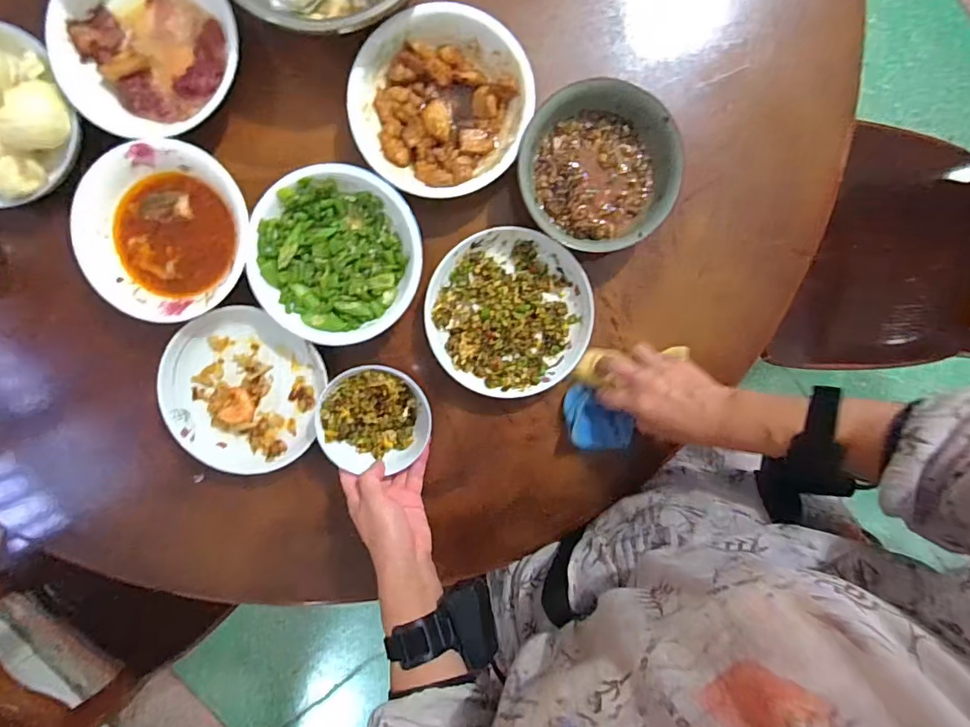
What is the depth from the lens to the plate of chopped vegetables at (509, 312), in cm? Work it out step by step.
Edge pixels: (509, 225), (509, 400)
True span parallel to the image plane ≈ 18.9 cm
Span in the image = 400 - 225 = 175 px
Focal length ≈ 520 px
Depth = focal length * true span / span in the image = 520 * 18.9 / 175 = 56.2 cm
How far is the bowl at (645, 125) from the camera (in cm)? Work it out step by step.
Edge pixels: (600, 77), (600, 253)
True span parallel to the image plane ≈ 18.5 cm
Span in the image = 253 - 77 = 176 px
Depth = focal length * true span / span in the image = 520 * 18.5 / 176 = 54.7 cm
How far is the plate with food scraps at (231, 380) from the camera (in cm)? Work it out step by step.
Edge pixels: (156, 381), (328, 381)
True span parallel to the image plane ≈ 19.0 cm
Span in the image = 328 - 156 = 172 px
Depth = focal length * true span / span in the image = 520 * 19.0 / 172 = 57.4 cm
